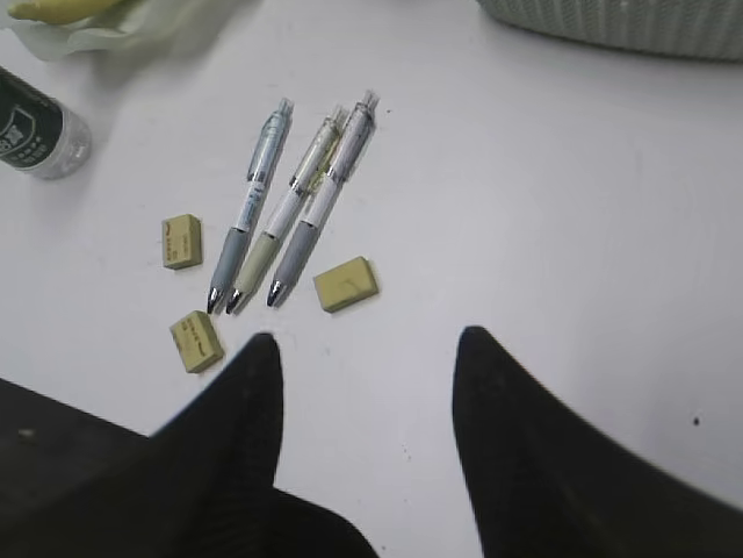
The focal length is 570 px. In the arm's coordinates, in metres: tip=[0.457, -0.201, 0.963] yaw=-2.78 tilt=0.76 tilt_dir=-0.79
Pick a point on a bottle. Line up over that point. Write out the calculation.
Bottle: at (44, 138)
Spot straight below the gripper: (489, 394)
Offset right in the image ≈ -0.276 m
Offset up in the image ≈ 0.167 m
Image right, in the arm's axes = (cos(yaw), sin(yaw)) = (cos(-2.78), sin(-2.78)) = (-0.935, -0.354)
Image up, in the arm's axes = (-sin(yaw), cos(yaw)) = (0.354, -0.935)
Move = offset right * image right + offset up * image up = -0.276 * (-0.935, -0.354) + 0.167 * (0.354, -0.935) = (0.317, -0.058) m
Goal = tip + move = (0.457, -0.201) + (0.317, -0.058) = (0.774, -0.259) m
Length of the move = sqrt(0.317^2 + (-0.058)^2) = 0.322 m
Already lined up (within 0.02 m)? 0.322 >= 0.02, so no
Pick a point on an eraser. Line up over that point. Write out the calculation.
Eraser: at (350, 284)
Spot straight below the gripper: (489, 394)
Offset right in the image ≈ -0.070 m
Offset up in the image ≈ 0.058 m
Image right, in the arm's axes = (cos(yaw), sin(yaw)) = (cos(-2.78), sin(-2.78)) = (-0.935, -0.354)
Image up, in the arm's axes = (-sin(yaw), cos(yaw)) = (0.354, -0.935)
Move = offset right * image right + offset up * image up = -0.070 * (-0.935, -0.354) + 0.058 * (0.354, -0.935) = (0.086, -0.029) m
Goal = tip + move = (0.457, -0.201) + (0.086, -0.029) = (0.543, -0.230) m
Length of the move = sqrt(0.086^2 + (-0.029)^2) = 0.091 m
Already lined up (within 0.02 m)? 0.091 >= 0.02, so no
